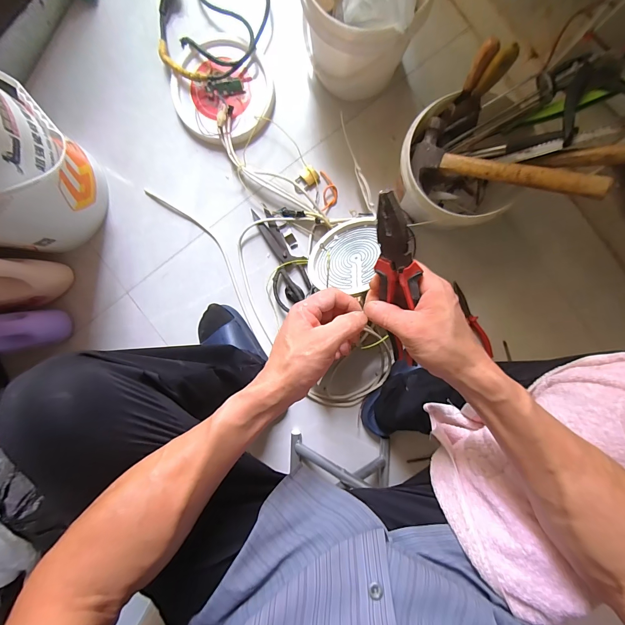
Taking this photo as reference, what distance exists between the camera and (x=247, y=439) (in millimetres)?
308

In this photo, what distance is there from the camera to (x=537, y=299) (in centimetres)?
74.3

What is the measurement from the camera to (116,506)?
26.6cm

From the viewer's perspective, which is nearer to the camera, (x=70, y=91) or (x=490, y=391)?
(x=490, y=391)

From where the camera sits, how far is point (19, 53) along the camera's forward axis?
0.690 meters

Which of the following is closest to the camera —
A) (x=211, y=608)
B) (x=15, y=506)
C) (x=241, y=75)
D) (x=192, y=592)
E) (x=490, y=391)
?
(x=490, y=391)

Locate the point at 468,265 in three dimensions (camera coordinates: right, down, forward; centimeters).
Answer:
(34.8, -10.4, 71.3)

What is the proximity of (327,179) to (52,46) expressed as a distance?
0.693m

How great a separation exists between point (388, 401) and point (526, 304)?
401 mm

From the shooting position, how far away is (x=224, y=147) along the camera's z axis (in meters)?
0.708

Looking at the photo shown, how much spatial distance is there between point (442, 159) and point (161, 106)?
2.048ft

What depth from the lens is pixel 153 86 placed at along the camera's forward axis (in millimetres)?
728

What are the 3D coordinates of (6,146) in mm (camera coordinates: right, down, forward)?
(-468, -254, 491)

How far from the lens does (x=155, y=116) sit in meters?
0.729

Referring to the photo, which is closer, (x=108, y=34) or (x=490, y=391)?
(x=490, y=391)

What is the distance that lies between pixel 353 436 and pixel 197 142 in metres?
0.771

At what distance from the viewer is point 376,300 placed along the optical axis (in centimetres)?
34.1

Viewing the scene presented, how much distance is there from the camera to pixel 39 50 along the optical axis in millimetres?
712

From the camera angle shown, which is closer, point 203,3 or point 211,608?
point 211,608

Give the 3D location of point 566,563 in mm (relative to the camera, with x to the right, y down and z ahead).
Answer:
(240, 238, 304)

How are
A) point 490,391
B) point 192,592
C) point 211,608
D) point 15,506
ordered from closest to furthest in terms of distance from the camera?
point 490,391 → point 211,608 → point 192,592 → point 15,506

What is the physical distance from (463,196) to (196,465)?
2.400 ft

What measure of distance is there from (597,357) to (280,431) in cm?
61.0
